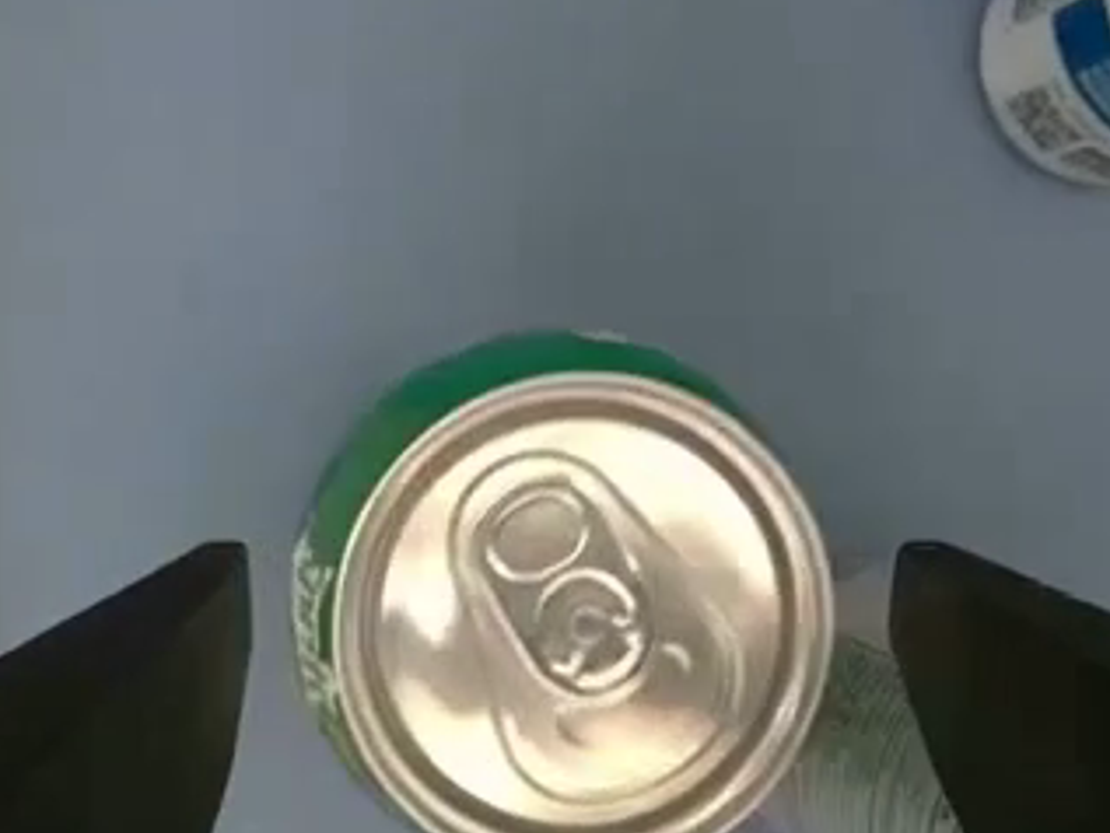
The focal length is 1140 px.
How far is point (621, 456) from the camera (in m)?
0.126
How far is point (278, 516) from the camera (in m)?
0.240
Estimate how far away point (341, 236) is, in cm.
24.2
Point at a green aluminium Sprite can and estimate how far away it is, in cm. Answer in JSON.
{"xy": [565, 575], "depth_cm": 12.5}
